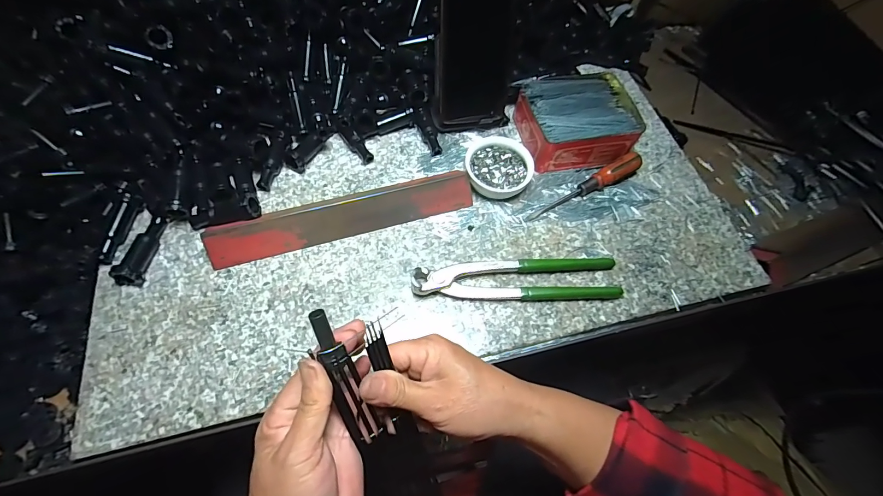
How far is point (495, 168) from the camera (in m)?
0.41
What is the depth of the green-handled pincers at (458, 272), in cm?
37.3
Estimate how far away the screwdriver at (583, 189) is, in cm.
42.2
